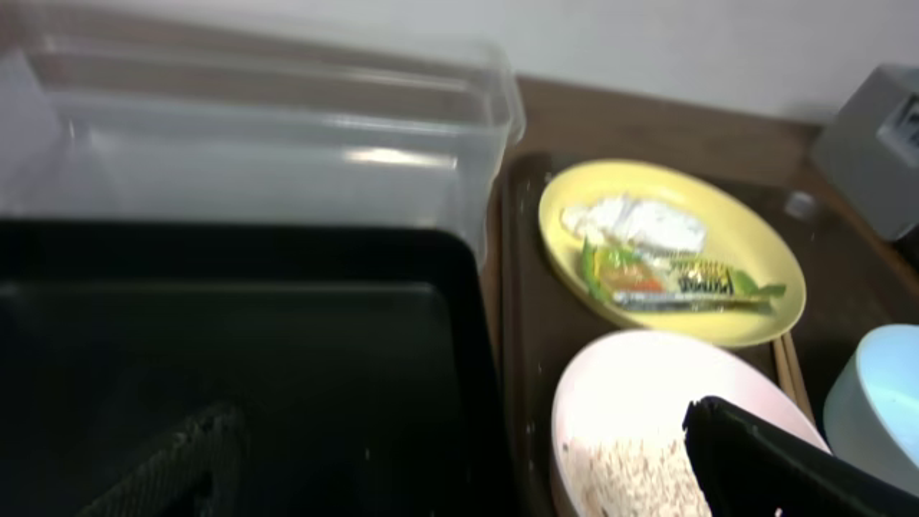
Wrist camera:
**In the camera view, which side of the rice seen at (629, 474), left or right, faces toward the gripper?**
left

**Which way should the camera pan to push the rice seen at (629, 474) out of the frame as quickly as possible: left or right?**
left

